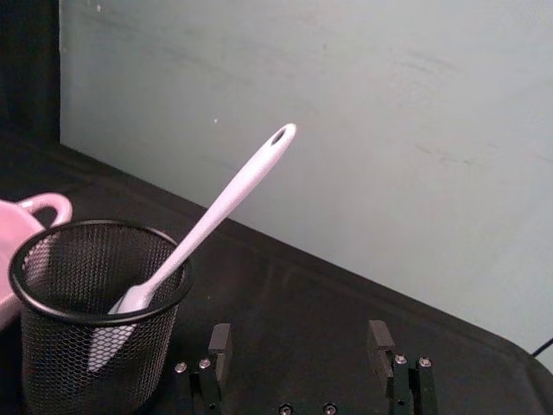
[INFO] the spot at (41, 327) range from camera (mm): 157
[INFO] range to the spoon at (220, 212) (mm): 197
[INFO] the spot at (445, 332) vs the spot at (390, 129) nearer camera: spot at (445, 332)
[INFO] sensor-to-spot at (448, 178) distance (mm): 660
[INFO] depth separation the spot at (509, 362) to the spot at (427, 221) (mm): 319
